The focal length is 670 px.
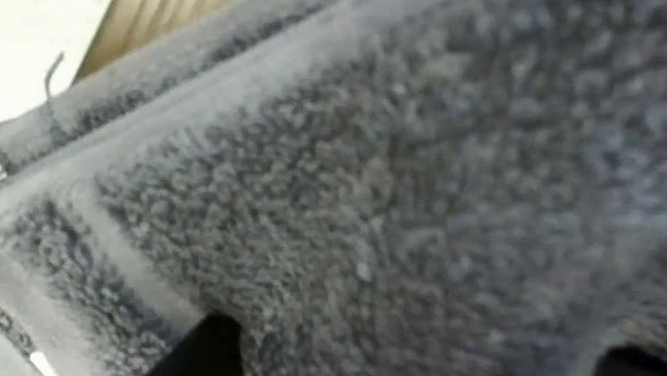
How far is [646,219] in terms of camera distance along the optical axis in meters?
0.11

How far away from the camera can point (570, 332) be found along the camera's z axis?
0.13 metres

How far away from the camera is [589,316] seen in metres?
0.12

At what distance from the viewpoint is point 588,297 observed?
0.12 meters

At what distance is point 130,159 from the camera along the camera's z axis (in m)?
0.13

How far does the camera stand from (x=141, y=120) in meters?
0.12

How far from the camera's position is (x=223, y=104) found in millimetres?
120

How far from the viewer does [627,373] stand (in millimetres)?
124
